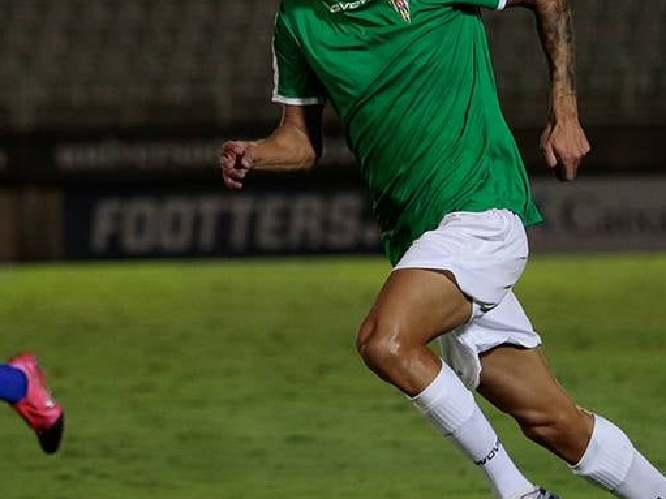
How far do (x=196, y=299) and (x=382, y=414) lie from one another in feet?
68.1

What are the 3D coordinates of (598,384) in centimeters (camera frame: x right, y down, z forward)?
(158, 81, 2782)

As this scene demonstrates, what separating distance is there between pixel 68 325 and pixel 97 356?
621 centimetres

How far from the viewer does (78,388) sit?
94.1 feet

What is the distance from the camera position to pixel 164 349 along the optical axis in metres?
34.2

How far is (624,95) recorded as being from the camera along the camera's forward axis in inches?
2464

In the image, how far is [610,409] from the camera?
25.2 meters

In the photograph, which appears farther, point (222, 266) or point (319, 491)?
point (222, 266)

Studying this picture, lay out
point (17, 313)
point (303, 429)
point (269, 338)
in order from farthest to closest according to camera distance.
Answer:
1. point (17, 313)
2. point (269, 338)
3. point (303, 429)

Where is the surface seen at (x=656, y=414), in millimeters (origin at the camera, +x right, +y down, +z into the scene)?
(1699, 870, 24566)

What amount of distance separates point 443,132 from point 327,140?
46.3m

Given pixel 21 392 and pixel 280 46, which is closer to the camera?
pixel 280 46

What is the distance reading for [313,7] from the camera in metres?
13.3

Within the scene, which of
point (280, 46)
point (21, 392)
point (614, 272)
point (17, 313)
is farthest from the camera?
point (614, 272)

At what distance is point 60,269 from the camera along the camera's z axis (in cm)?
5988

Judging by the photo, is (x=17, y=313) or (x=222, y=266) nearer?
(x=17, y=313)

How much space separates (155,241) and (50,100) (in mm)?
4151

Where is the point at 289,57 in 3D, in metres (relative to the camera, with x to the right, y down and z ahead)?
(-0.12, -0.55, 13.51)

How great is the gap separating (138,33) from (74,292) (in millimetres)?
21638

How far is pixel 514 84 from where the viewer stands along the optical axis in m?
64.9

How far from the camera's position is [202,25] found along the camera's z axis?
230 feet

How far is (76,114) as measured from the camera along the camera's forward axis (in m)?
65.0

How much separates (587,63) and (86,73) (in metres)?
7.80
